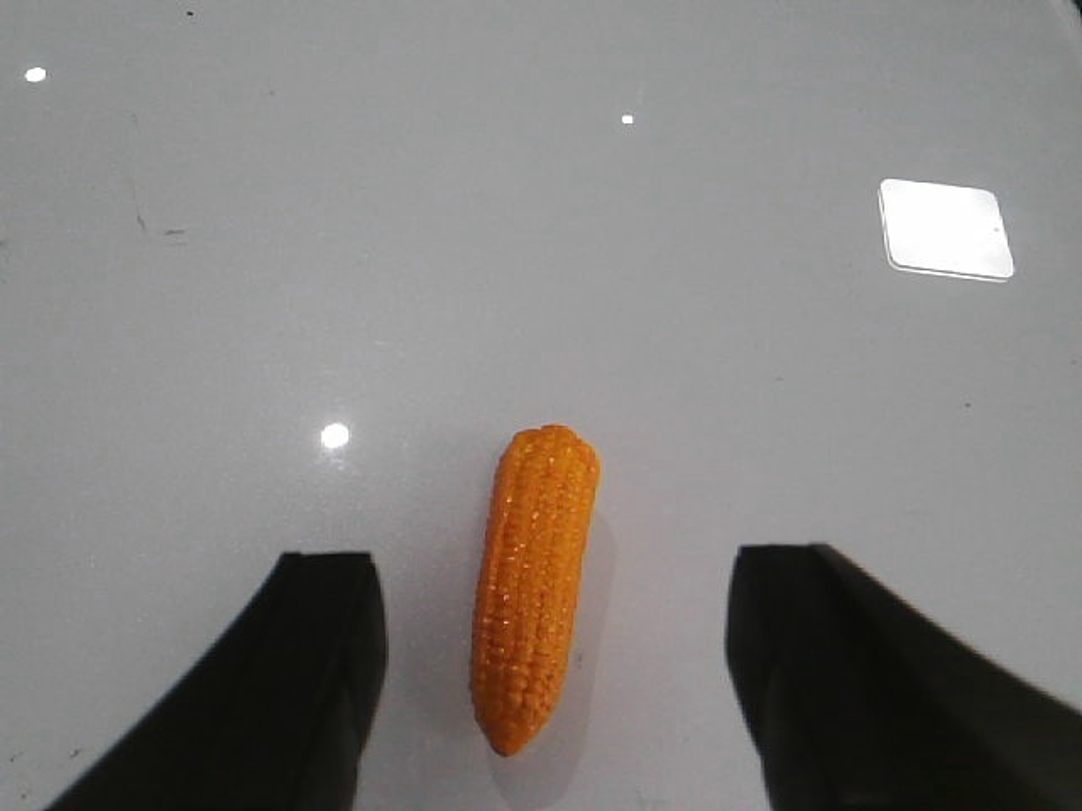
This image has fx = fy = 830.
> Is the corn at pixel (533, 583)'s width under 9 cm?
yes
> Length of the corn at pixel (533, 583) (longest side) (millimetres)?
That's around 138 mm.
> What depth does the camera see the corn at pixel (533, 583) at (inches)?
13.1 in or so.
